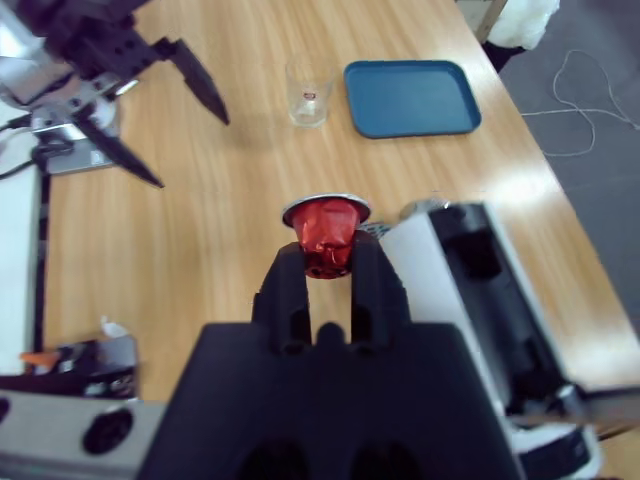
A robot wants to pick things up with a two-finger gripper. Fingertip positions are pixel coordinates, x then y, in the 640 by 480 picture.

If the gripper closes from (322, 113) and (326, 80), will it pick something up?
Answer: Yes

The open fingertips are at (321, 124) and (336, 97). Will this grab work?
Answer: No

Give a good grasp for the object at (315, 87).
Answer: [[276, 87], [334, 103]]

